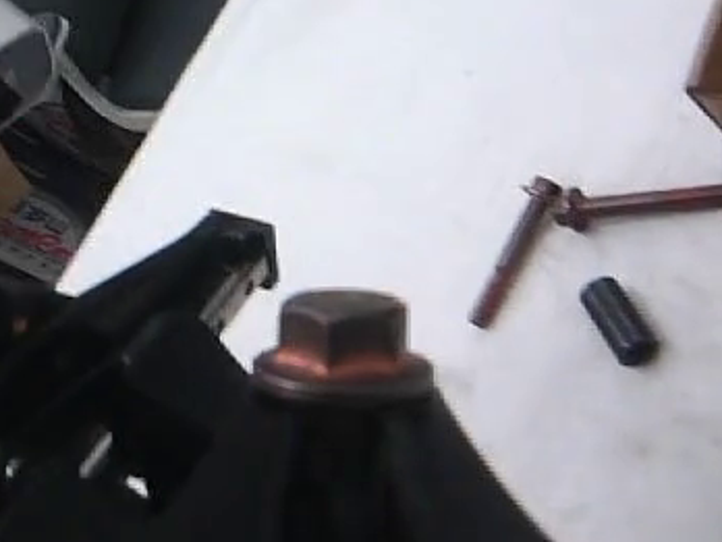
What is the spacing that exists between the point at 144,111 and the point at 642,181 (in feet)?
3.801

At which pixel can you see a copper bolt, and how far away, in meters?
(341, 343), 0.113 meters

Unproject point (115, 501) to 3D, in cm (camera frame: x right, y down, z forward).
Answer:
(-4.3, 4.0, 18.3)

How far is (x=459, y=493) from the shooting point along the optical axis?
0.092 meters

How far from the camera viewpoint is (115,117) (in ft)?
5.153

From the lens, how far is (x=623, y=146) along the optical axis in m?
0.454

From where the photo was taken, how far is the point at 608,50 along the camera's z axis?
1.582 feet

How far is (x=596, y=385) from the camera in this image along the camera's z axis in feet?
1.367

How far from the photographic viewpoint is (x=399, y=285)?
0.511 meters

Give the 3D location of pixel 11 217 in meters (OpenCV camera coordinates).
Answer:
(-0.705, -0.109, 2.045)

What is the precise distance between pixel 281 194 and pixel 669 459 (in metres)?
0.295

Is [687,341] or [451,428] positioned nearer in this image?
[451,428]

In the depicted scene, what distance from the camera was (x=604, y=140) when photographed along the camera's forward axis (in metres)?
0.463

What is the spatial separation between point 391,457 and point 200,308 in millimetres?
147

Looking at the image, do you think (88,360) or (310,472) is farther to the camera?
(88,360)

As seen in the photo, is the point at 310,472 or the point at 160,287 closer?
the point at 310,472

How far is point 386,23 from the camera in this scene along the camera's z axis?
1.986ft

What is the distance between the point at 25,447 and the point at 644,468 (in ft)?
0.861
